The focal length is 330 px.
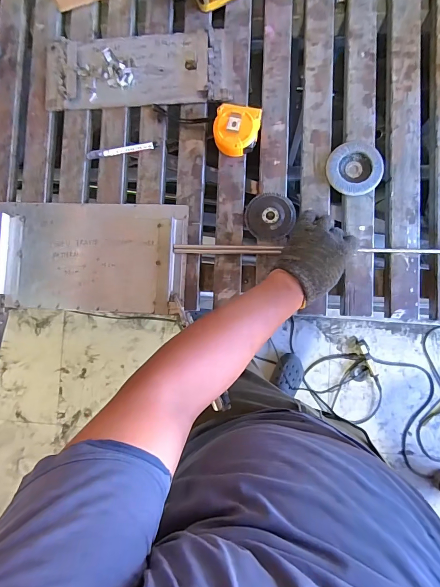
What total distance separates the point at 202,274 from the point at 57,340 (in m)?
1.170

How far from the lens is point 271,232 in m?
0.581

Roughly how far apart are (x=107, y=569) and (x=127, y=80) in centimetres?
70.6

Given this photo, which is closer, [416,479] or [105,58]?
[105,58]

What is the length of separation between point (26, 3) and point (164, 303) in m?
0.655

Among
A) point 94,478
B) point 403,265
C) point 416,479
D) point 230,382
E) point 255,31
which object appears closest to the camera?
point 94,478

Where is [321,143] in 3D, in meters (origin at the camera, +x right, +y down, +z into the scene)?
(0.181, -0.267, 0.583)

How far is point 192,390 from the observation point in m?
0.363

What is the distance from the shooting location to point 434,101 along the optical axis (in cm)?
57.0

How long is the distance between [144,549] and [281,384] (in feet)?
3.789

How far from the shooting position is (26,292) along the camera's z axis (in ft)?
2.031

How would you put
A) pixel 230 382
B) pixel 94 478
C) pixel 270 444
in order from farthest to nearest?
pixel 230 382
pixel 270 444
pixel 94 478

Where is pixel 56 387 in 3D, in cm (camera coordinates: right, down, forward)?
(-74.8, 42.8, 149.6)

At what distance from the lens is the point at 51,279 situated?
0.614 metres

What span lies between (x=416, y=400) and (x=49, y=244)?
146.1cm

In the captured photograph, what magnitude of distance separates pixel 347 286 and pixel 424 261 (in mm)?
147

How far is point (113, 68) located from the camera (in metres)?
0.605

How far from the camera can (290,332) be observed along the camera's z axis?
1420mm

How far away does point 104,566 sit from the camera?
19.4cm

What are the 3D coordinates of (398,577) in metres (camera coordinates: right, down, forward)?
(0.142, 0.227, 0.260)

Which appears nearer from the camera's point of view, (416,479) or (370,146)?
(370,146)

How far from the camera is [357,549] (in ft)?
0.884

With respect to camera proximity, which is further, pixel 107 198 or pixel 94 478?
pixel 107 198
